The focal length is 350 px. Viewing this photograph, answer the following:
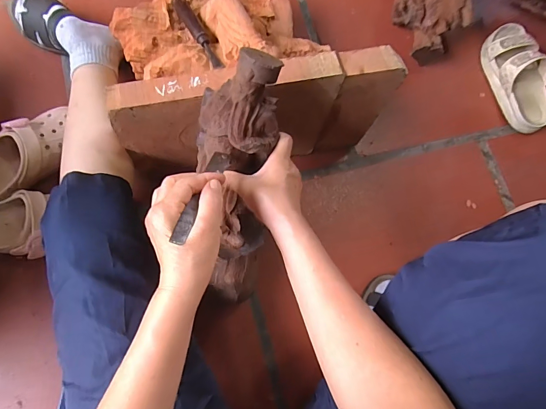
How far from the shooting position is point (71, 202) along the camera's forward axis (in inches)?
16.44

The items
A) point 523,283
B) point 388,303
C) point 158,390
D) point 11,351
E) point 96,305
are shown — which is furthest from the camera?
point 11,351

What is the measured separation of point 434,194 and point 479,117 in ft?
0.633

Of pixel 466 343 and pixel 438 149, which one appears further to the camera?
pixel 438 149

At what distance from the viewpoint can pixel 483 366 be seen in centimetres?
27.2

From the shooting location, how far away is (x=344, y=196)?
69.2cm

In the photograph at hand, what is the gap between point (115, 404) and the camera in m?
0.275

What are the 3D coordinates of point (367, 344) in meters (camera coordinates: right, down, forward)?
(0.076, 0.114, 0.298)

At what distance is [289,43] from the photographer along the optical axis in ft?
1.872

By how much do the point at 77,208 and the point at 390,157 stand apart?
0.579m

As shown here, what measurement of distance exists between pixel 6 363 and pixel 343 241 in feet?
2.027

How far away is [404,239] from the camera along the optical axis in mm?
686

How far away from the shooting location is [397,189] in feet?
2.350

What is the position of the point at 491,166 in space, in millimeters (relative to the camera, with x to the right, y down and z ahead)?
(423, -75, 738)

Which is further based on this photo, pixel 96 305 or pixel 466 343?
pixel 96 305

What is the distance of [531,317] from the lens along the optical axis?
25.7cm

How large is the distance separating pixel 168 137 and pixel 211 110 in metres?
0.121

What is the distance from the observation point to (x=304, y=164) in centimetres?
68.4

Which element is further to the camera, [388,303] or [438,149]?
[438,149]

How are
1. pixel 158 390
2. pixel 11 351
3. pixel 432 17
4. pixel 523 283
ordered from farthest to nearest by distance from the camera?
1. pixel 432 17
2. pixel 11 351
3. pixel 158 390
4. pixel 523 283

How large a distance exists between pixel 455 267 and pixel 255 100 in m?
0.256

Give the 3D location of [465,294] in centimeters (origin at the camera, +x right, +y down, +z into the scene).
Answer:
(14.3, 6.8, 28.3)

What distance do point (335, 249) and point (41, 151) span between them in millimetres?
547
